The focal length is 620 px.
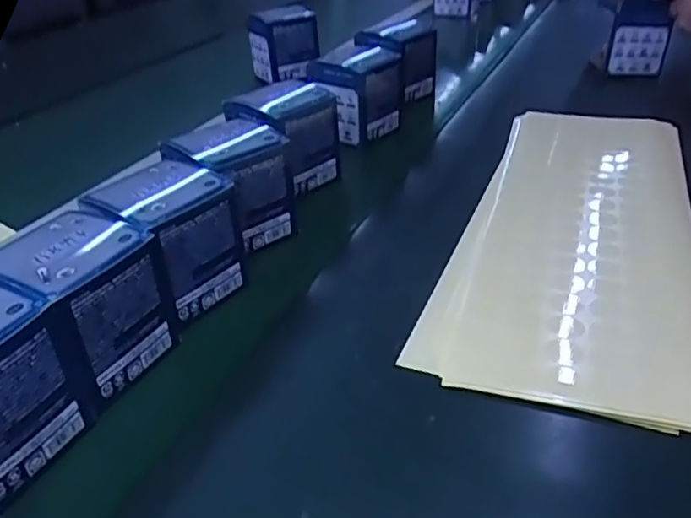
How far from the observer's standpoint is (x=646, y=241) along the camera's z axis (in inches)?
20.84

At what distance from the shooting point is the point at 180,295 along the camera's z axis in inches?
17.34

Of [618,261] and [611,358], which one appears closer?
[611,358]

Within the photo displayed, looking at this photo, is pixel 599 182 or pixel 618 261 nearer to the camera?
pixel 618 261

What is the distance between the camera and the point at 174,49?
131.2cm

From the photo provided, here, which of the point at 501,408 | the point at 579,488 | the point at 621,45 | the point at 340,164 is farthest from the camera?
the point at 621,45

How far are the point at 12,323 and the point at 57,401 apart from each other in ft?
0.185

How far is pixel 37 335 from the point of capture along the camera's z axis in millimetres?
327

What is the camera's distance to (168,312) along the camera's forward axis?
0.430m

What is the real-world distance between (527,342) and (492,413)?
0.215 feet

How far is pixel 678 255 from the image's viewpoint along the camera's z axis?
523 mm

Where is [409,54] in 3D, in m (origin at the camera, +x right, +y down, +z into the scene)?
(0.079, -0.255, 0.766)

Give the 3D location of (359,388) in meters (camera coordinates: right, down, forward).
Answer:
(0.009, 0.080, 0.382)

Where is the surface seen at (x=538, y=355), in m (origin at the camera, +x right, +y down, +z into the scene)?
(0.125, 0.063, 0.399)

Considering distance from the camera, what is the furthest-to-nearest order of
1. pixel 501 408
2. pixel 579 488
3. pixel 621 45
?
pixel 621 45, pixel 501 408, pixel 579 488

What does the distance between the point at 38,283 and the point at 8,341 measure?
45 millimetres

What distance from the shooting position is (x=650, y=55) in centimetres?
91.1

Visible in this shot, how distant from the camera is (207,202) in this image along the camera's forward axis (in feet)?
1.426

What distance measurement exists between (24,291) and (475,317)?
0.919ft

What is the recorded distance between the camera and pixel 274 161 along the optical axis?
51.4cm

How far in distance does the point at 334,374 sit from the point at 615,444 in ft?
0.554

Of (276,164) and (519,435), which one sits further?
(276,164)

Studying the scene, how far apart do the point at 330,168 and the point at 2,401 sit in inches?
15.74
